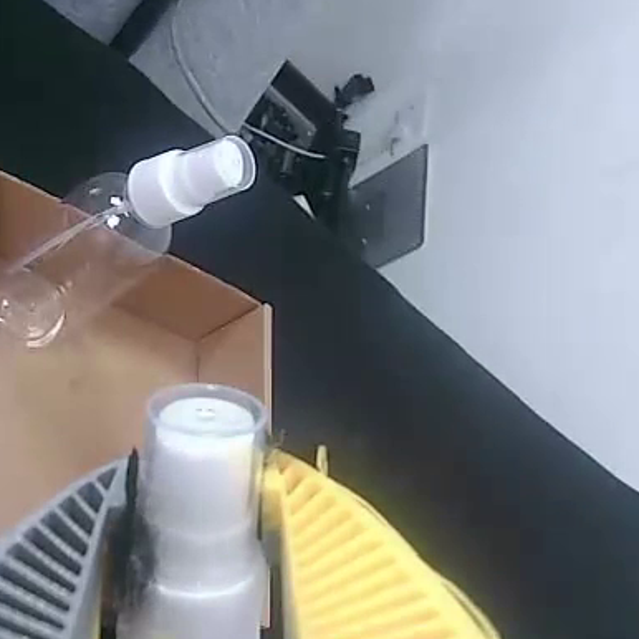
If this photo were rotated 90 degrees counterclockwise, would the small white cap at pixel column 172, row 186 be above or below the bottle at pixel column 43, row 293?
above

Moving the bottle at pixel column 43, row 293 the greatest distance sideways to touch a side border, which border, right or left, would it touch?
right

With sorted(objs, key=lambda o: o.x), would the small white cap at pixel column 172, row 186 appear before or after a detection at the image's centre column?
before

Reading the image from its top edge downward, does the small white cap at pixel column 172, row 186 come after the bottle at pixel column 43, row 293?
no

